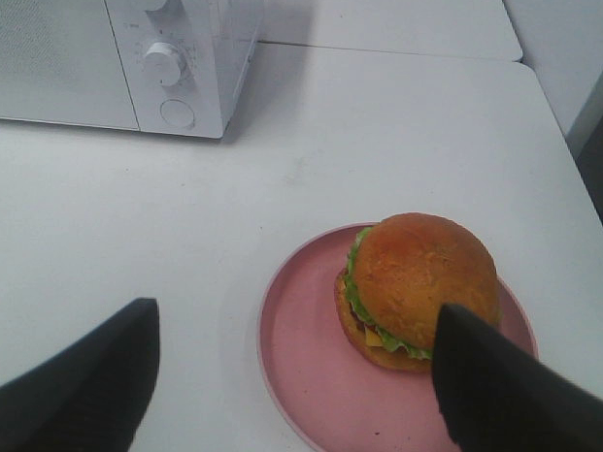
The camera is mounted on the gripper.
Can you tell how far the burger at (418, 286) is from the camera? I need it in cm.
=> 31.1 centimeters
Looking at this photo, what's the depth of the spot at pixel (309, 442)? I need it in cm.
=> 32.4 centimeters
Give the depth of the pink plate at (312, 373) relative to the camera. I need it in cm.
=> 37.1 centimeters
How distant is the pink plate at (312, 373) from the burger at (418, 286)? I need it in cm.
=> 11.6 centimeters
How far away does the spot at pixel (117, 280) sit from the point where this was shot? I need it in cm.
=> 42.3 centimeters
